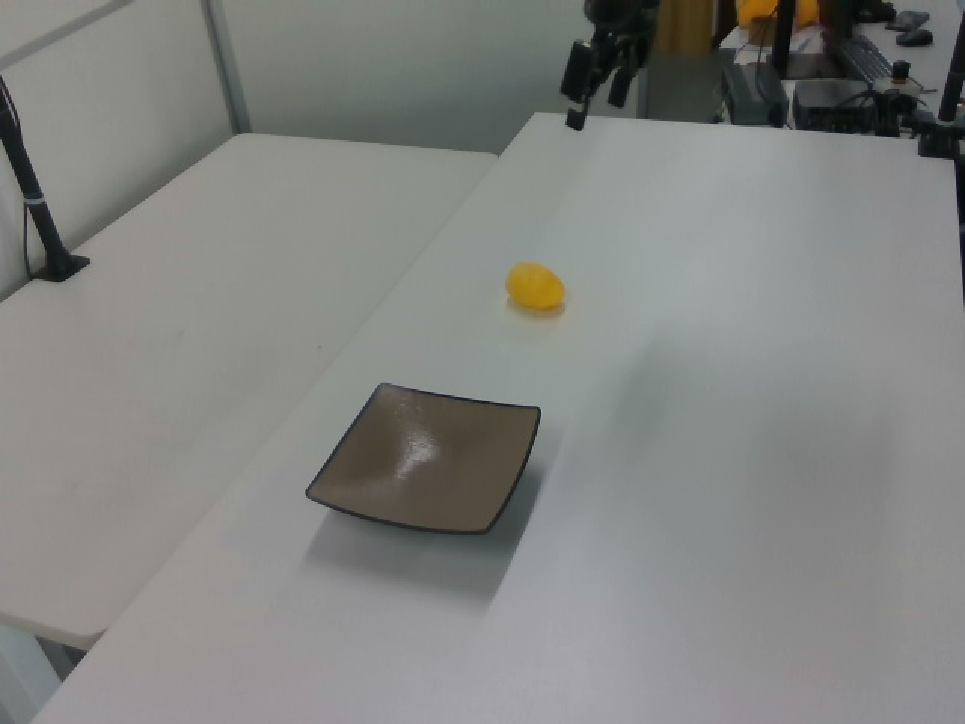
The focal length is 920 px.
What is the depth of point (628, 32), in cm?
99.8
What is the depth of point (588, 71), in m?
1.006
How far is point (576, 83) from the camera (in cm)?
104.2
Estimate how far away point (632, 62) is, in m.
1.070
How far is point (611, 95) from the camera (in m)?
1.132
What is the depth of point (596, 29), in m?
1.010
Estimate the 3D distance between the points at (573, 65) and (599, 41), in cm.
4.0
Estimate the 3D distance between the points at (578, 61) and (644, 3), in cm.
9.0
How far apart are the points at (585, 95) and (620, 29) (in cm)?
8.0
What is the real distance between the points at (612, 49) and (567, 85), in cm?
6.4
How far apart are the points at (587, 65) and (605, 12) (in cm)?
5.8
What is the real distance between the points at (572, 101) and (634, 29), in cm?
10.3
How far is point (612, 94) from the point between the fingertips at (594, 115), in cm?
4.6
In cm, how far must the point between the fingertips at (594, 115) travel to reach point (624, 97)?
4.8
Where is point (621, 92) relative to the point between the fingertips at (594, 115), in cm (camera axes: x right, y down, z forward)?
3.5, -3.1, 1.3
